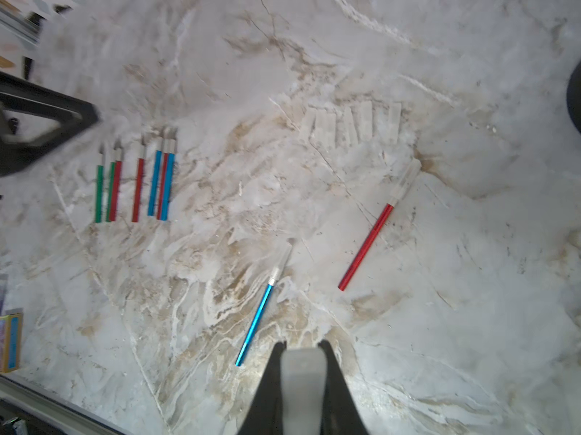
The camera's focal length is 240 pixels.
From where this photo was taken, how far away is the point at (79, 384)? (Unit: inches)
Around 15.2 in.
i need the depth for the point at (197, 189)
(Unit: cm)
Roughly 34.7 cm from the viewpoint.
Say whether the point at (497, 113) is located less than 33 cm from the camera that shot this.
yes
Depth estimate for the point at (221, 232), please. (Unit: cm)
Estimated at 32.1 cm.
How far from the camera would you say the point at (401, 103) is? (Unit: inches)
It's 10.0 in away.
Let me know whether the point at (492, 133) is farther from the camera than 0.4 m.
no
